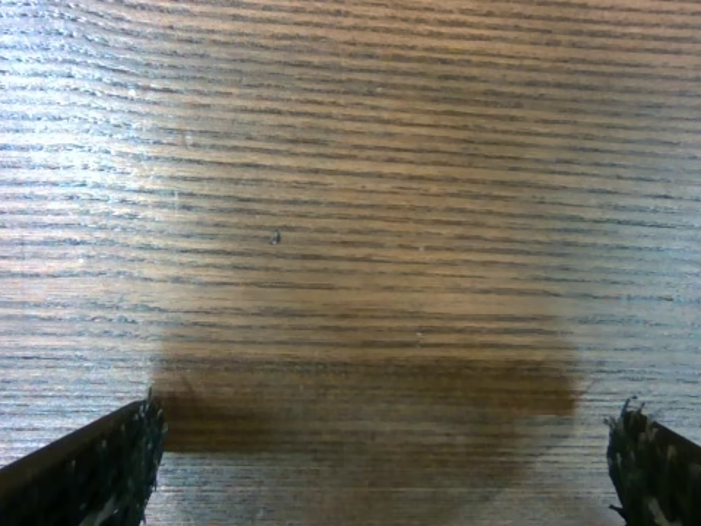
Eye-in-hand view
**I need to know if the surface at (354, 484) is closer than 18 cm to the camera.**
Yes

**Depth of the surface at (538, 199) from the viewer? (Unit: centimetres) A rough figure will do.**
9 cm

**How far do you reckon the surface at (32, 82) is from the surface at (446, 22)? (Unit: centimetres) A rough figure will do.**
8 cm

